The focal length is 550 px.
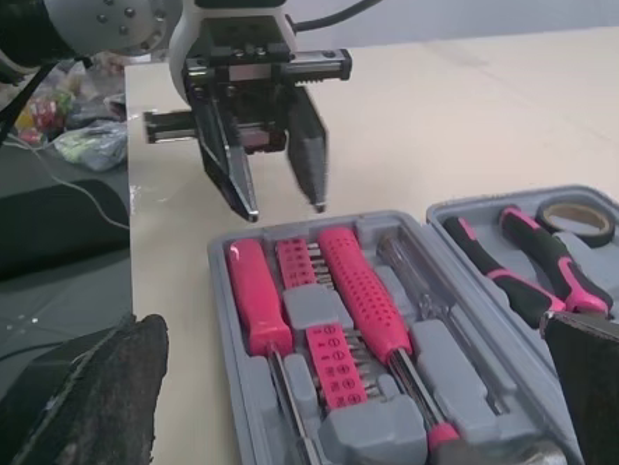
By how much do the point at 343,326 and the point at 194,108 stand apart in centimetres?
12.2

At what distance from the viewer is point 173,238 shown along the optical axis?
1.122 ft

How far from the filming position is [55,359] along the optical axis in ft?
0.234

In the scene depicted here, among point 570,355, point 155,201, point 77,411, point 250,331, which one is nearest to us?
point 77,411

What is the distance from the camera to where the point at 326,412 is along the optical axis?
0.218 metres

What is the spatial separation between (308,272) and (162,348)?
0.187m

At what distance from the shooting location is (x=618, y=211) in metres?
0.329

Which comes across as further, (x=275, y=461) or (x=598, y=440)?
(x=275, y=461)

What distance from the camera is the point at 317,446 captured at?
0.204 metres

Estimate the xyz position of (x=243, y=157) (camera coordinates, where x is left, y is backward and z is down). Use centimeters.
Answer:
(2.9, -24.4, -3.3)

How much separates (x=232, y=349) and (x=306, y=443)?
0.057 metres

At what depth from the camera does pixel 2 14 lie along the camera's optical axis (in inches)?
12.10

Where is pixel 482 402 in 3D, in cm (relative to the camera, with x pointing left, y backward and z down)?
(-6.8, -21.1, 6.7)

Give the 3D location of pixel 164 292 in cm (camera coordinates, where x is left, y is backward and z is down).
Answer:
(7.8, -29.6, 3.2)

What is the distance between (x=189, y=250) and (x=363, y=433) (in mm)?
171

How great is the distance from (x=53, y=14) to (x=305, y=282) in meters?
0.200

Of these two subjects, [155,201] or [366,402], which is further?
[155,201]

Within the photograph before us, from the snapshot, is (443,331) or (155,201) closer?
(443,331)

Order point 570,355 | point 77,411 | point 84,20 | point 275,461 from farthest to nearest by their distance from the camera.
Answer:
point 84,20 → point 275,461 → point 570,355 → point 77,411

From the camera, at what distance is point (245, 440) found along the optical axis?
19.6cm

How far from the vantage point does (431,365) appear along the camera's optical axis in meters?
0.228

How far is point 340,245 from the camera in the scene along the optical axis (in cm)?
30.1

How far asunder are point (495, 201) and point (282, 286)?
146 mm
